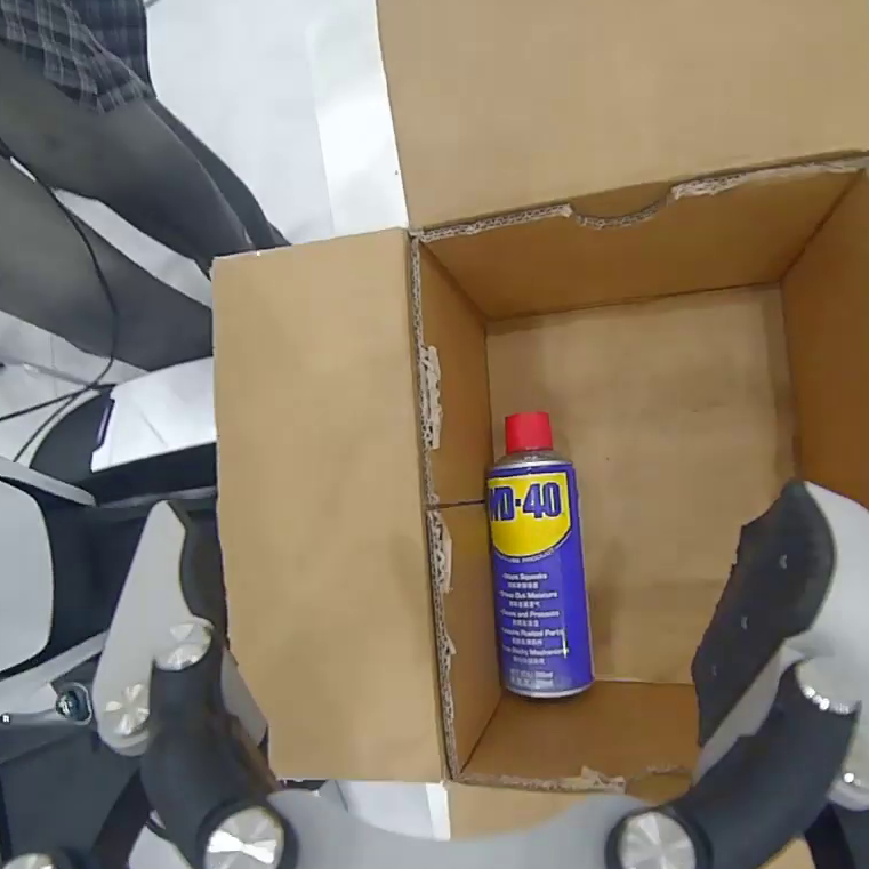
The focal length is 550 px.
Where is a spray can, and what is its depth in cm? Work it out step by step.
Location: (541, 570)
Edges: (524, 412), (549, 699)
Apparent span = sqrt((549 - 524)^2 + (699 - 412)^2) = 288 px
True span: about 19.5 cm
Depth = focal length * true span / apparent span = 550 * 19.5 / 288 = 37.2 cm
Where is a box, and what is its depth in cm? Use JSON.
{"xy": [632, 45], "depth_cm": 25.1}
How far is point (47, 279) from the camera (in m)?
0.617
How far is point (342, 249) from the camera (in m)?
0.295
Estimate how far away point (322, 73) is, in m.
0.490
